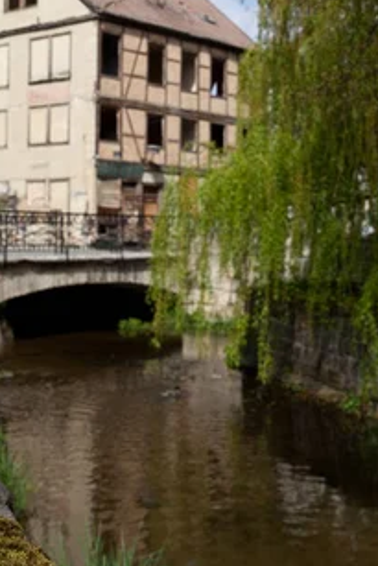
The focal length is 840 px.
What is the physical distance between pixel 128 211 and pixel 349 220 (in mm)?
16160

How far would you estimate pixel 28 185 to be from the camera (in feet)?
86.8

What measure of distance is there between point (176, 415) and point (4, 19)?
62.8 feet

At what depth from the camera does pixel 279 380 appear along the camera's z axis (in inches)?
544

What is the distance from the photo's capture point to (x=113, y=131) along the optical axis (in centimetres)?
2585

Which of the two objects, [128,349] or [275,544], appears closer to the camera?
[275,544]

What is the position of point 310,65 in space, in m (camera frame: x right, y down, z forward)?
(1.39, -2.47, 9.43)

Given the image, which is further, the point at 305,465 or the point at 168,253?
the point at 168,253

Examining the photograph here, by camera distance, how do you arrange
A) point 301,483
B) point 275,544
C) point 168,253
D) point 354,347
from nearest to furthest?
1. point 275,544
2. point 301,483
3. point 354,347
4. point 168,253

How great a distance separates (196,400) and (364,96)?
21.9 ft

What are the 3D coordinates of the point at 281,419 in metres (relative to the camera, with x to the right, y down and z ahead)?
(1.25, 1.84, 11.82)

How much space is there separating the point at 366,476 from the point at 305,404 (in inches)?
133

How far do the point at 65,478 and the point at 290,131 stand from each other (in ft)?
16.2

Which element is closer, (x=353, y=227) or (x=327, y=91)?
(x=327, y=91)

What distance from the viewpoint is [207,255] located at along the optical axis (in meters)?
13.1

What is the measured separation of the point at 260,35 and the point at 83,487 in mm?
5835

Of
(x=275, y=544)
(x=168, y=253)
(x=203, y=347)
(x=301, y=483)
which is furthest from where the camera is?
(x=203, y=347)

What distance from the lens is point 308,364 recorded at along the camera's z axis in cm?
1319

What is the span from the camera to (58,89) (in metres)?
25.8

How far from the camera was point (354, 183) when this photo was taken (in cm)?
965

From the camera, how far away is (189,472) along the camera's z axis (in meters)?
9.51

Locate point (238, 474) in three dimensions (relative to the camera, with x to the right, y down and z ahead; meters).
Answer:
(0.53, 2.05, 9.40)

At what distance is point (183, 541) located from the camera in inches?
291
